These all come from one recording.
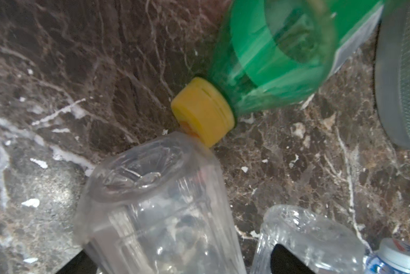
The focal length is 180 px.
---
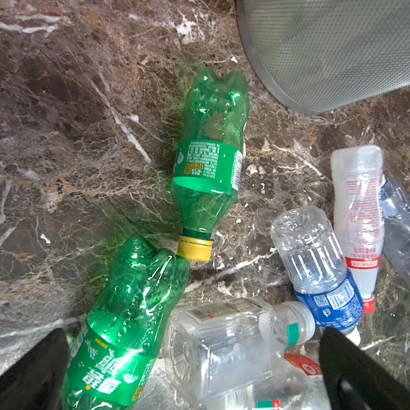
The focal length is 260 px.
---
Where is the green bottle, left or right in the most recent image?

Left.

